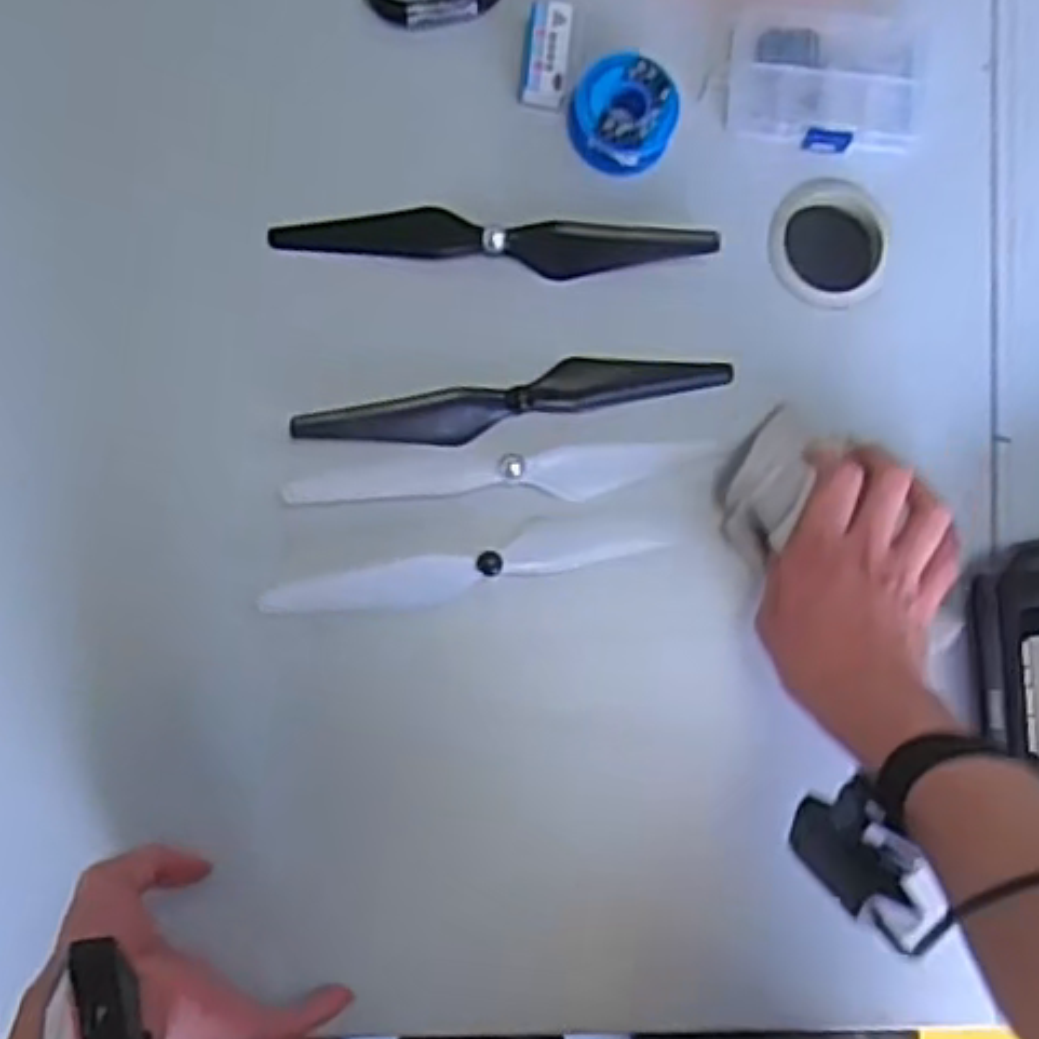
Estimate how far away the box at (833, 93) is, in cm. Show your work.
Edge pixels: (726, 84), (919, 84)
Real size ≈ 10.6 cm
Size in pixels = 919 − 726 = 193 px
Focal length ≈ 1220 px
Depth = focal length × real size ÷ size in pixels = 1220 × 10.6 ÷ 193 = 67.0 cm
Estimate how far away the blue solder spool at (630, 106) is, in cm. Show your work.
Edge pixels: (624, 51), (624, 177)
Real size ≈ 6.7 cm
Size in pixels = 177 − 51 = 126 px
Depth = focal length × real size ÷ size in pixels = 1220 × 6.7 ÷ 126 = 64.9 cm
